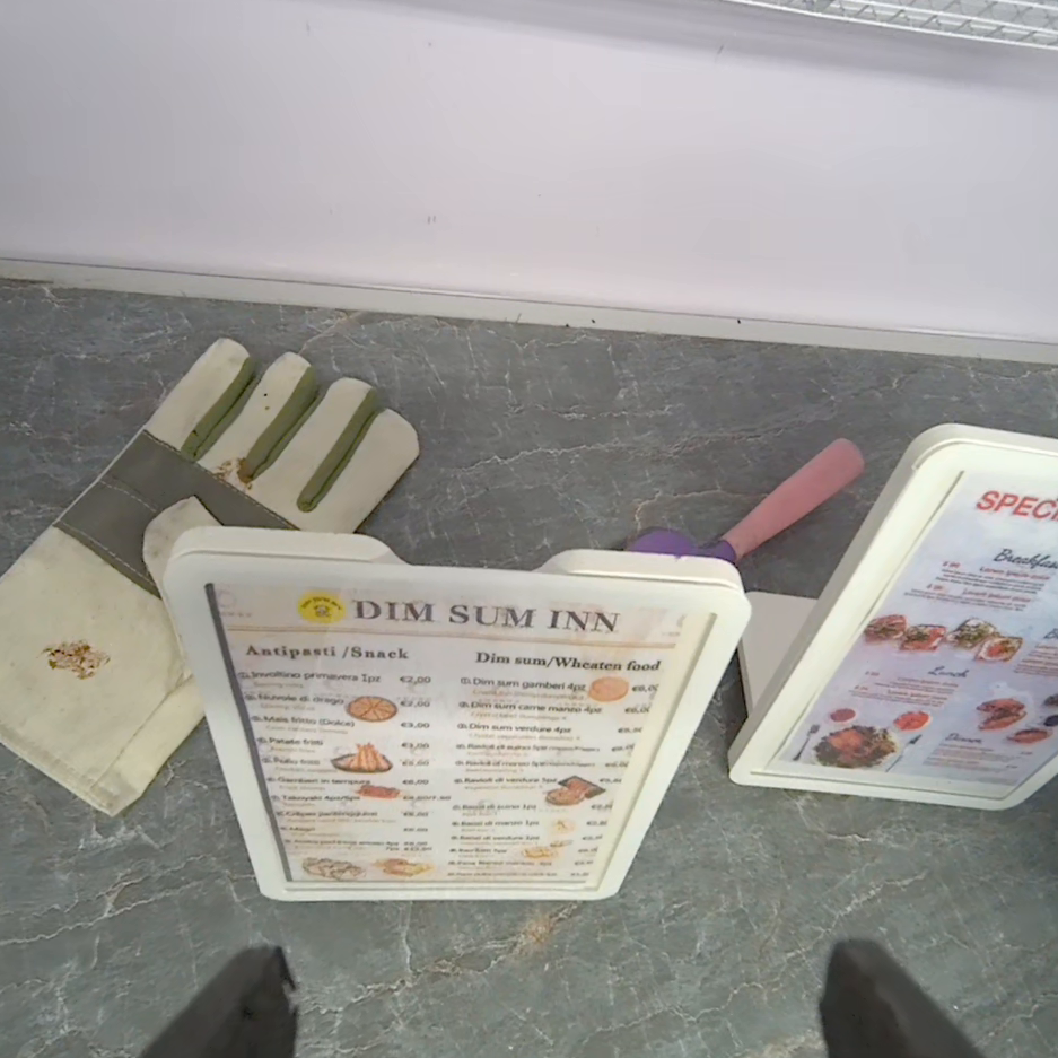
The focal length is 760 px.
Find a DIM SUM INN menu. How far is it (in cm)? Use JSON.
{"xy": [454, 726], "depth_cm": 26.5}
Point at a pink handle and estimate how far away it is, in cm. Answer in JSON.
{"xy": [822, 477], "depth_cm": 47.6}
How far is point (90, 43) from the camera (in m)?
0.407
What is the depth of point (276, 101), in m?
0.435
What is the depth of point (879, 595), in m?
0.308
